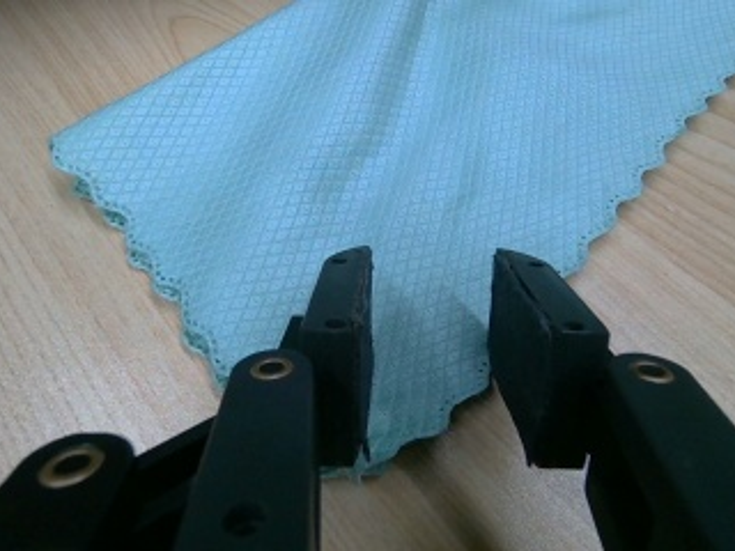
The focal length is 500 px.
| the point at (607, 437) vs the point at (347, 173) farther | The point at (347, 173) |
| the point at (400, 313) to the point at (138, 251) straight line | 2.7 inches |
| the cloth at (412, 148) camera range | 5.5 inches |
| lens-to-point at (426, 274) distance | 4.3 inches |
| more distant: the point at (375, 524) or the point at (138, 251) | The point at (138, 251) |
